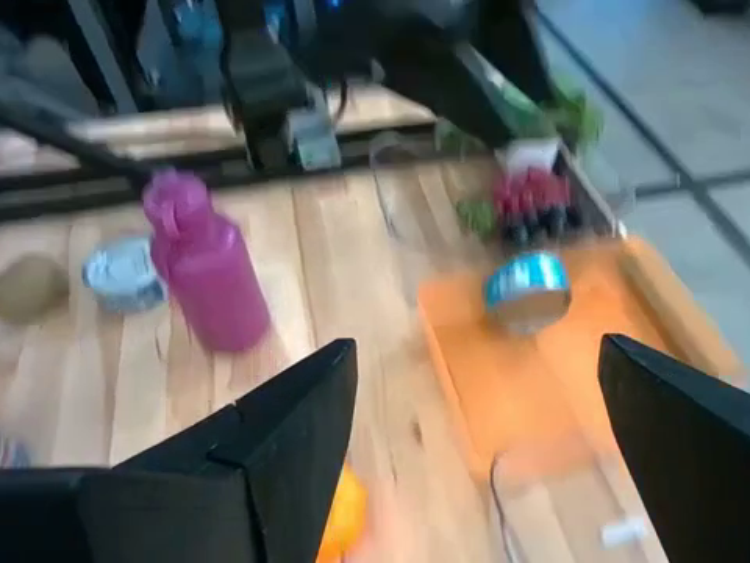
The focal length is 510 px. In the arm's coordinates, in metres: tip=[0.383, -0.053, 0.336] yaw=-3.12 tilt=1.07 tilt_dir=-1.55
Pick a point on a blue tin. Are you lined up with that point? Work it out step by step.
Blue tin: pixel (525, 290)
Going straight down, the gripper lands: below the picture
Error right in the picture ≈ 0.068 m
Error up in the picture ≈ 0.239 m
Picture right, in the arm's axes = (cos(yaw), sin(yaw)) = (cos(-3.12), sin(-3.12)) = (-1.000, -0.022)
Picture up, in the arm's axes = (-sin(yaw), cos(yaw)) = (0.022, -1.000)
Move = error right × picture right + error up × picture up = 0.068 × (-1.000, -0.022) + 0.239 × (0.022, -1.000) = (-0.063, -0.240) m
New position = tip + move = (0.383, -0.053) + (-0.063, -0.240) = (0.320, -0.293) m
Length of the move = √((-0.063)² + (-0.240)²) = 0.248 m
Lined up (within 0.02 m)? 0.248 ≥ 0.02, so no
